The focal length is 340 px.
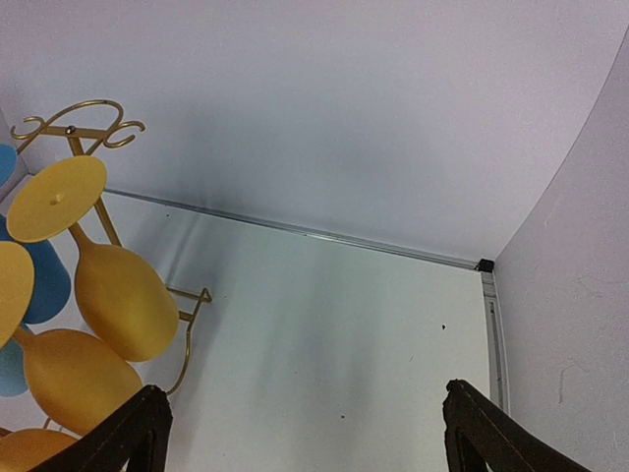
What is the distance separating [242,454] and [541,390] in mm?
419

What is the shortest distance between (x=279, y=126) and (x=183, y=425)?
0.447m

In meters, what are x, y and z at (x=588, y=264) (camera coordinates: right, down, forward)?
(0.368, 0.036, 0.338)

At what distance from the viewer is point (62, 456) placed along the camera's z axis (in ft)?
0.167

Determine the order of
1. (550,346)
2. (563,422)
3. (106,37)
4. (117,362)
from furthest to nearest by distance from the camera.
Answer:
(106,37) → (550,346) → (563,422) → (117,362)

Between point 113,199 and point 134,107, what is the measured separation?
0.723 ft

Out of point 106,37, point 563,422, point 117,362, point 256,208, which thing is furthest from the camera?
point 256,208

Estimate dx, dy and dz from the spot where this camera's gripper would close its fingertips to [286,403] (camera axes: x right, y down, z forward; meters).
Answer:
(-0.028, 0.170, 0.318)

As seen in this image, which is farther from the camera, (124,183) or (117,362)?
(124,183)

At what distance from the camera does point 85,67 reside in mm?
451

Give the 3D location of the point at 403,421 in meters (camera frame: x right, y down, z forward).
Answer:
(0.130, 0.252, 0.402)

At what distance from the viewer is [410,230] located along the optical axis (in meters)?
0.600

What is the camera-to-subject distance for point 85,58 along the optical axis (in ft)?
1.437

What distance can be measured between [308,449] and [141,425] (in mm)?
370

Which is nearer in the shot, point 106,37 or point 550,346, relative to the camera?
point 550,346

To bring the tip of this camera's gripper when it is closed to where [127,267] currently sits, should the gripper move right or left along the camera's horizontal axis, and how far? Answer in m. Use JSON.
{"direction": "left", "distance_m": 0.136}

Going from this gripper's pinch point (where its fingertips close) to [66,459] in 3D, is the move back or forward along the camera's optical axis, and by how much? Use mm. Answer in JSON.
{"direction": "back", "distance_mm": 43}

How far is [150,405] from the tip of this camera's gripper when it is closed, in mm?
47

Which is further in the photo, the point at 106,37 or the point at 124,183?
the point at 124,183

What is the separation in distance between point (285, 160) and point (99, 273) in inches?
14.97

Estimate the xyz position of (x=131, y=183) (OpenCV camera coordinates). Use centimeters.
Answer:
(-37.4, -11.3, 64.4)

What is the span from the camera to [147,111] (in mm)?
509

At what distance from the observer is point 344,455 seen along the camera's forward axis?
369 millimetres

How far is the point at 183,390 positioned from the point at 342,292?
28.6cm

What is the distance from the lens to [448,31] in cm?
33.9

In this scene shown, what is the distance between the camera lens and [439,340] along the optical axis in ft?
1.606

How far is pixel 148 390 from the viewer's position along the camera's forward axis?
0.281 feet
